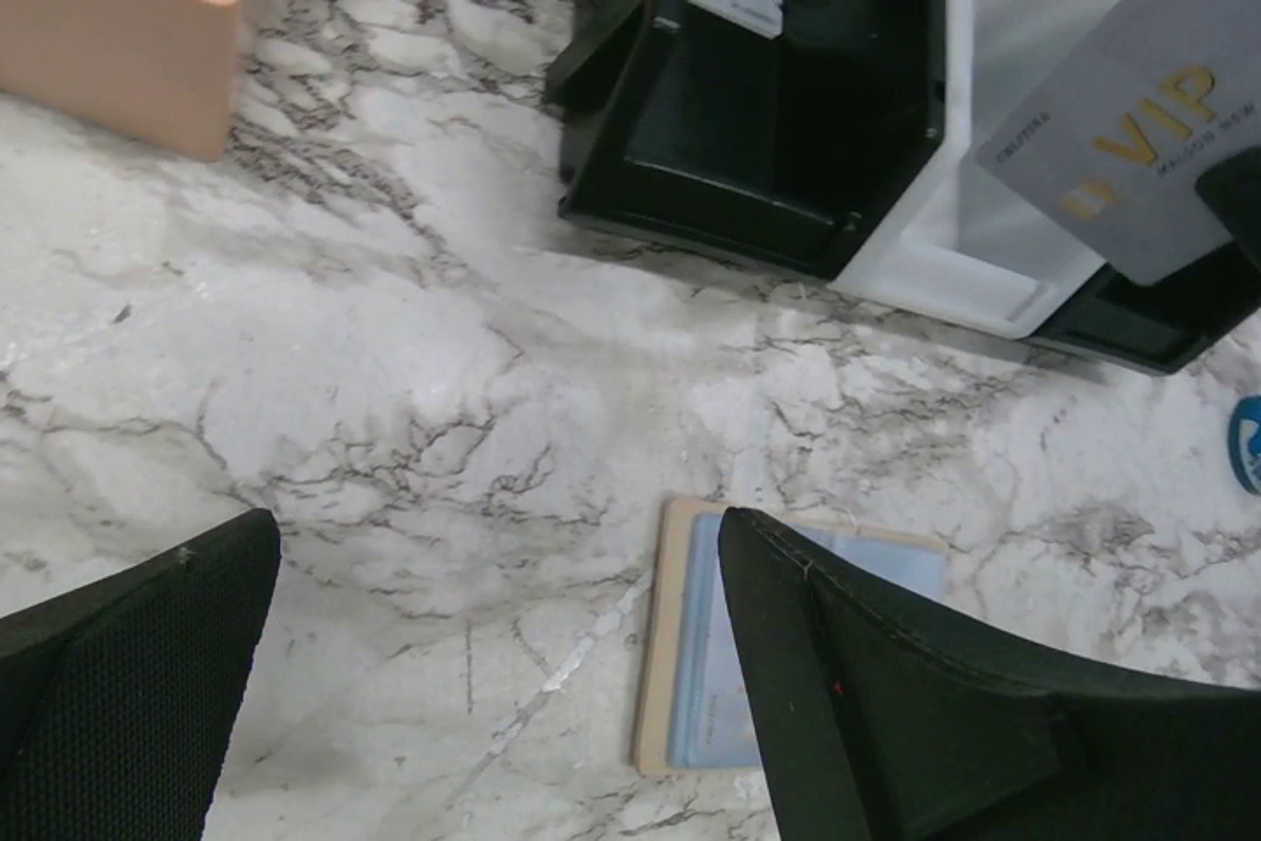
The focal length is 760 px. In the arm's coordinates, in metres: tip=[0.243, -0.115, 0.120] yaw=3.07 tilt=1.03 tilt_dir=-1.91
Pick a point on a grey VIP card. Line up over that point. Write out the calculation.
Grey VIP card: pixel (1149, 106)
Where the gripper would land: (372, 515)
Offset right in the image ~ 0.123 m
Offset up in the image ~ 0.087 m
Image right, in the arm's axes = (cos(yaw), sin(yaw)) = (cos(3.07), sin(3.07)) = (-0.997, 0.072)
Image up, in the arm's axes = (-sin(yaw), cos(yaw)) = (-0.072, -0.997)
Move = offset right * image right + offset up * image up = 0.123 * (-0.997, 0.072) + 0.087 * (-0.072, -0.997) = (-0.129, -0.078) m
Target = tip + move = (0.243, -0.115) + (-0.129, -0.078) = (0.114, -0.193) m
Length of the move = sqrt((-0.129)**2 + (-0.078)**2) = 0.151 m
Lined up before moving (within 0.02 m)? 0.151 >= 0.02, so no
